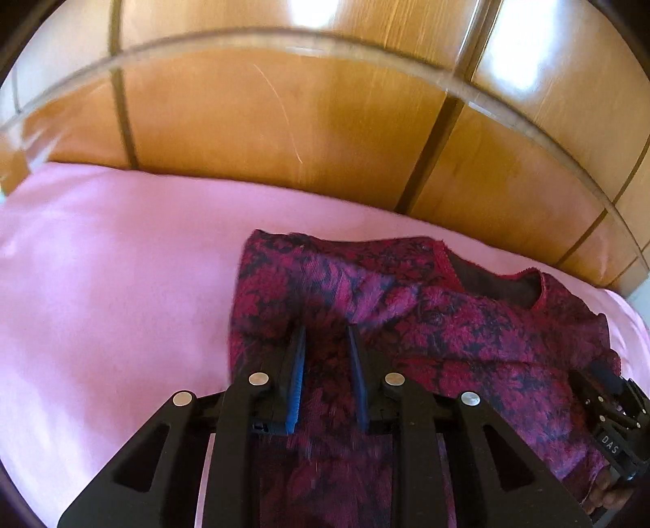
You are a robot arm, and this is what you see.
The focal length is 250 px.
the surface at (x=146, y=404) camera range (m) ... 0.101
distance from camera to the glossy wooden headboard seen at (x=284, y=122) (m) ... 0.267
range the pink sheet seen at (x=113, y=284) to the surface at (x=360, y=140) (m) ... 0.296
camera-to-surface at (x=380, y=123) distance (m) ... 0.255
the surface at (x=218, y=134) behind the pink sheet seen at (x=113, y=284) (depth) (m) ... 0.143
